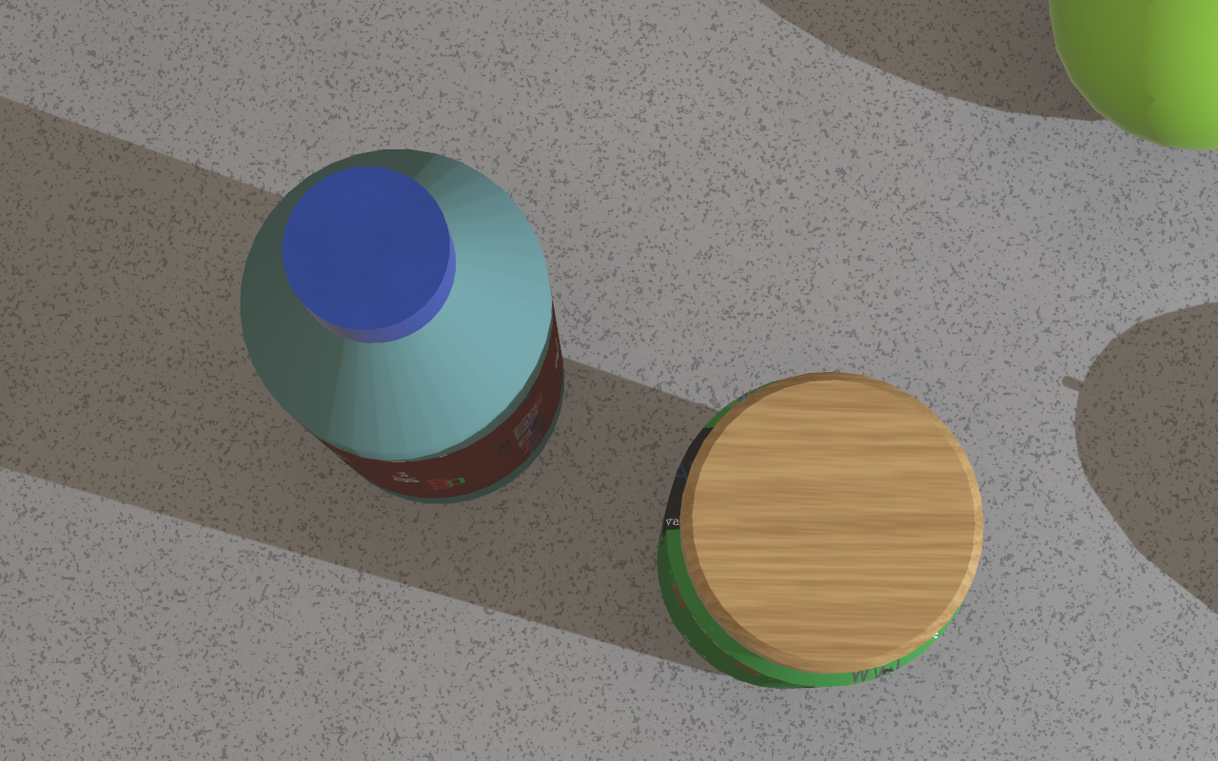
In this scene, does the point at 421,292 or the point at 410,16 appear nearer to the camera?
the point at 421,292

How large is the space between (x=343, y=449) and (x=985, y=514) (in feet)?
0.571

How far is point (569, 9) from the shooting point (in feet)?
1.654

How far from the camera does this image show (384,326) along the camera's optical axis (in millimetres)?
341

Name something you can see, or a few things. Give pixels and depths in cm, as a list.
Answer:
- bottle (407,323): 34.5 cm

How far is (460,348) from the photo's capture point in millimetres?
367

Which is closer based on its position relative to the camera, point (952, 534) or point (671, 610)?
point (952, 534)

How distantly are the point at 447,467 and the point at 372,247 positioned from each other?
0.083 m

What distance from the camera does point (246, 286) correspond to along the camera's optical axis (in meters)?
0.385

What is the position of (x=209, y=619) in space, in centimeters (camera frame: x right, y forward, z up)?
(-9.9, 47.9, -6.0)

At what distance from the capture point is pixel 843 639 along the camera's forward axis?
1.182ft

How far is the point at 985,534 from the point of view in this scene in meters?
0.481

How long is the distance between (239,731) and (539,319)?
0.508ft

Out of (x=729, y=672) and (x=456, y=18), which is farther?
(x=456, y=18)

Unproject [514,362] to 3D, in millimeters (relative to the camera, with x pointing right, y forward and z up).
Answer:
(-19, 380, 3)

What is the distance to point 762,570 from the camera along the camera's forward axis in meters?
0.363

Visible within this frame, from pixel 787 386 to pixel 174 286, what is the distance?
0.193 meters

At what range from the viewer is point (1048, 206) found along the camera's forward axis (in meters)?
0.495
